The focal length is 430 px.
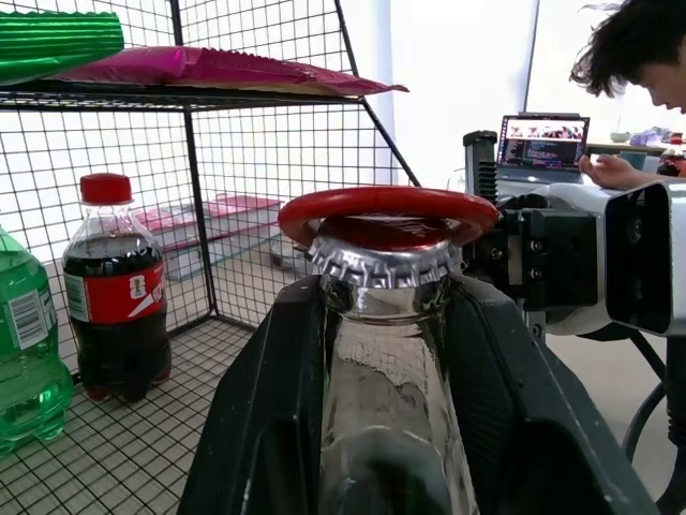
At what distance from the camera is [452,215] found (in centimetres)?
7.4

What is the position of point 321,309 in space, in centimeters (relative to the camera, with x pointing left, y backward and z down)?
(0.4, -8.4, 1.0)

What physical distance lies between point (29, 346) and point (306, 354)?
10.21 inches

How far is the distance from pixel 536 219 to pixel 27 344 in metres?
0.28

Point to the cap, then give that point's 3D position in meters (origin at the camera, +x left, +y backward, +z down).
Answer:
[383,261], at (-0.007, -0.073, 0.000)

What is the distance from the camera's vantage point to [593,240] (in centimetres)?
14.7

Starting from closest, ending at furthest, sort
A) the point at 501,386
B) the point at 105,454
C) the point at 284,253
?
the point at 501,386
the point at 105,454
the point at 284,253

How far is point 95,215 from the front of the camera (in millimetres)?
264

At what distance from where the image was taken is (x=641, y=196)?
0.12 meters

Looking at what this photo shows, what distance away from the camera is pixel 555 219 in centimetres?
14.6

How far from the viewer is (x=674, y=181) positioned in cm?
11.4

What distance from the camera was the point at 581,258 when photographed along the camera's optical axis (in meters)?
0.15

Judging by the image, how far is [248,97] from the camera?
0.20 metres

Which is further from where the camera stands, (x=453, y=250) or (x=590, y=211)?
(x=590, y=211)

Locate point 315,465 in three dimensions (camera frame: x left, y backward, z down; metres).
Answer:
(0.004, -0.063, 0.031)

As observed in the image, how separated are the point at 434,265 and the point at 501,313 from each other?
14 millimetres

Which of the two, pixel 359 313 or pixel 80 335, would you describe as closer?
pixel 359 313

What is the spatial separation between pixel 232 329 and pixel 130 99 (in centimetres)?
27.7
